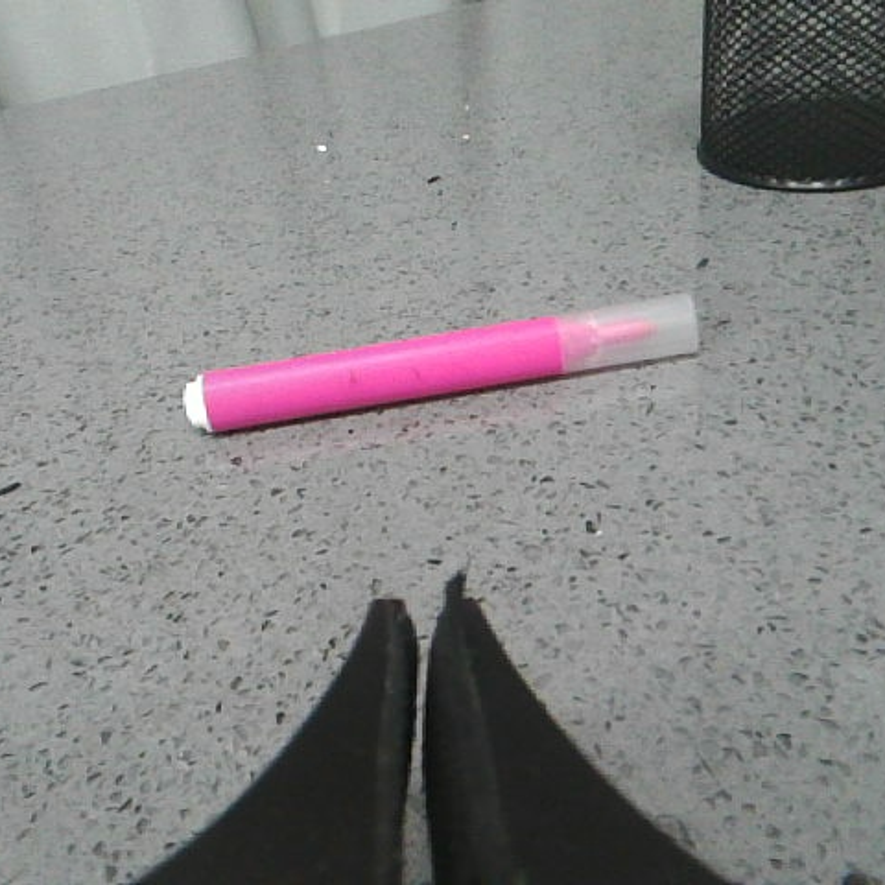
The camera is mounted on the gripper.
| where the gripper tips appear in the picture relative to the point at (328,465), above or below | below |
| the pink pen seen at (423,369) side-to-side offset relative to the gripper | right 0.002 metres |
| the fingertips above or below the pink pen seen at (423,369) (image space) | below |
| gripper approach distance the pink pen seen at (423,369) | 0.120 metres |
